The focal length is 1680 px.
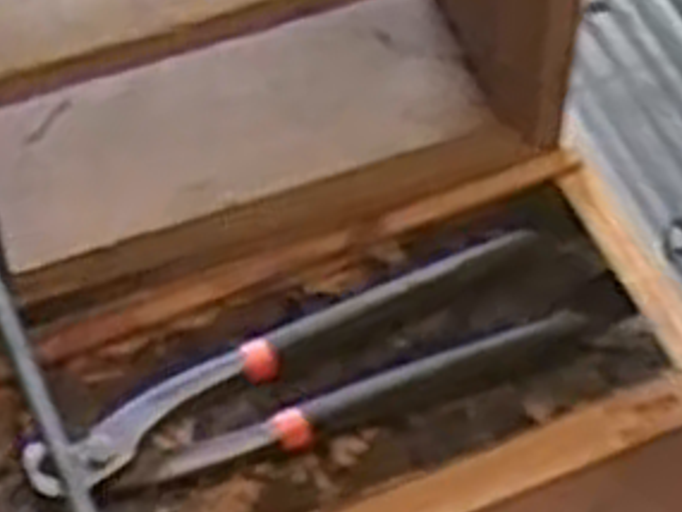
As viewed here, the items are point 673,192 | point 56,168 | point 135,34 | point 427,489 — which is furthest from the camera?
point 673,192

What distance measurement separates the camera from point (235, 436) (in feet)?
2.112

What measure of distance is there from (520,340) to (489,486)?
6.3 centimetres

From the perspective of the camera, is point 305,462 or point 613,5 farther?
point 613,5

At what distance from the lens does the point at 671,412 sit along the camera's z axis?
657mm

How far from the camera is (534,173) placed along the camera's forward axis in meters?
0.707

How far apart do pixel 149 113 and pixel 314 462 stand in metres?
0.176

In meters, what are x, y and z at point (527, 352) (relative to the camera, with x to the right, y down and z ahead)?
(0.074, 0.038, 0.667)

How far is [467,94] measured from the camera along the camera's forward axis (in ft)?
2.349

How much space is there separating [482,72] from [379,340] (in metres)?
0.128

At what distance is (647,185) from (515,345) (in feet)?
4.088

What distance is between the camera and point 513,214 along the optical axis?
70.7 cm

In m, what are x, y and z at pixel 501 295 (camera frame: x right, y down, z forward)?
(0.065, 0.016, 0.683)

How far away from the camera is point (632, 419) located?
0.654 m

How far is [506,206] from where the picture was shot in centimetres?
70.6

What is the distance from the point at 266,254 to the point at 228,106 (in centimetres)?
7.8

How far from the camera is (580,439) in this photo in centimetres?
65.0

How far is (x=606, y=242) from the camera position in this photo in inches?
27.75

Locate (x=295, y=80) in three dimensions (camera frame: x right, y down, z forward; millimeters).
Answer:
(-20, -76, 726)

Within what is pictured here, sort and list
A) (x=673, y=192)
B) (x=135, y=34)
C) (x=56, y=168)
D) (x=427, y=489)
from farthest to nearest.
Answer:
(x=673, y=192) > (x=56, y=168) > (x=427, y=489) > (x=135, y=34)

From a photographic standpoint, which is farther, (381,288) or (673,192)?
(673,192)

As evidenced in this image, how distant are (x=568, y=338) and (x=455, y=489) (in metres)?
0.079

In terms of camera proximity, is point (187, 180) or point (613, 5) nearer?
point (187, 180)
